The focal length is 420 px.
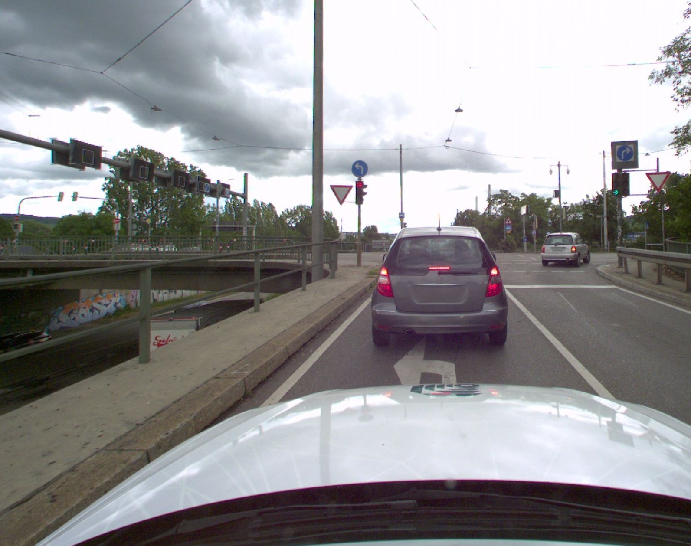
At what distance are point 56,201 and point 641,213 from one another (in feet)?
215

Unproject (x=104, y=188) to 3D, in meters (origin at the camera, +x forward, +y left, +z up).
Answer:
(78.90, 38.15, 14.21)

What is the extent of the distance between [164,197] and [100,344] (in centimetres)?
5046

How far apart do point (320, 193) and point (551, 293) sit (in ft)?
22.0

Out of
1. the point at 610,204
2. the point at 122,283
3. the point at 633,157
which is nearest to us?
the point at 633,157

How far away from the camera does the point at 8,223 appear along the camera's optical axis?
192 ft

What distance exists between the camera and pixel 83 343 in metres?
38.7

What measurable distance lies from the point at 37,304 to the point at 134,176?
784 inches

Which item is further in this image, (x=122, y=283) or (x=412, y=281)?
(x=122, y=283)

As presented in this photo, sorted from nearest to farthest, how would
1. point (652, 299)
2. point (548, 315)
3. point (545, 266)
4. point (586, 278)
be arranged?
point (548, 315), point (652, 299), point (586, 278), point (545, 266)

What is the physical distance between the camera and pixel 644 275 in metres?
10.8

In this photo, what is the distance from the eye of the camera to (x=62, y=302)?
148 feet

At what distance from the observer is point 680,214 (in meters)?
13.4

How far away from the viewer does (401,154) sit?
149ft

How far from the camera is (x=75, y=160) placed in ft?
81.7

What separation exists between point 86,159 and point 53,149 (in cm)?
159

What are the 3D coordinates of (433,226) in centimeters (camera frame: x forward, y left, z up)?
(582, -127, 65)

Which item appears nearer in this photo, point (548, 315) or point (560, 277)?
point (548, 315)

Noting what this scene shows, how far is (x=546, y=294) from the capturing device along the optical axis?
9009 millimetres

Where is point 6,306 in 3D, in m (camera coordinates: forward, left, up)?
(40.04, 25.39, -2.20)

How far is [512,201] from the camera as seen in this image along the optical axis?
66.9 meters

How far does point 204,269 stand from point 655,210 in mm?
44182

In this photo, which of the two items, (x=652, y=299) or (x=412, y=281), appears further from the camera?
(x=652, y=299)
